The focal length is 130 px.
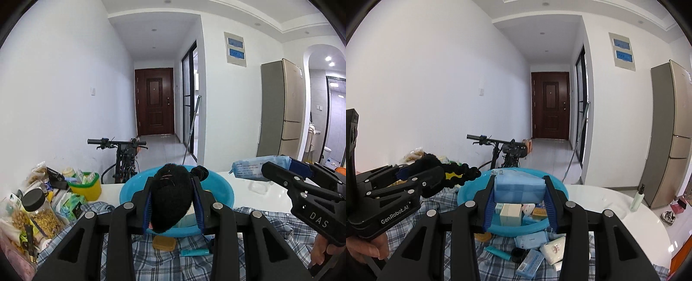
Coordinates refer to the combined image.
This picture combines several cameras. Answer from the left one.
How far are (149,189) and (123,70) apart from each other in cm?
283.1

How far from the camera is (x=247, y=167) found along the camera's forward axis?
0.144 metres

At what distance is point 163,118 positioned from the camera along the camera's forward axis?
421.0 centimetres

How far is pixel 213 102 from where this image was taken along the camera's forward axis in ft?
5.067

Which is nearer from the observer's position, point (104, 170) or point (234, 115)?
point (104, 170)

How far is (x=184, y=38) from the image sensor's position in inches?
80.82

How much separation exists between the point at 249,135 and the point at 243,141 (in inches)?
5.06

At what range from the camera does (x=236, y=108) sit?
1.593 metres

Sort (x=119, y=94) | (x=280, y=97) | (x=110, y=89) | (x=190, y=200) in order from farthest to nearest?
1. (x=119, y=94)
2. (x=110, y=89)
3. (x=280, y=97)
4. (x=190, y=200)

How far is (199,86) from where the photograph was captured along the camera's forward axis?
165.6 centimetres

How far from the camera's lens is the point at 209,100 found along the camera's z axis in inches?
60.18

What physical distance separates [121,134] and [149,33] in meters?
1.996

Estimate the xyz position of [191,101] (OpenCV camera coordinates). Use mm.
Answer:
(374, -880, 2512)

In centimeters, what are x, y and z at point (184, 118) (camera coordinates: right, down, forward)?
(29.6, -67.7, 323.2)

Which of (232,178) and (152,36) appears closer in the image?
(232,178)

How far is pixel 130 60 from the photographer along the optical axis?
285.2 cm

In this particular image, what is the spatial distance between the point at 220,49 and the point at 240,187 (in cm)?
166.3

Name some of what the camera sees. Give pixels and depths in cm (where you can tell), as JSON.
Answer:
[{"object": "jar", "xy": [41, 211]}, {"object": "blue basin", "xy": [223, 192], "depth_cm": 39.2}, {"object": "soap bar", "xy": [164, 242], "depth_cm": 27.9}, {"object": "pack", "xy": [255, 169], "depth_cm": 13.7}, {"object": "yellow tub", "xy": [86, 186], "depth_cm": 40.7}, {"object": "black fuzzy hair tie", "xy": [170, 196]}]
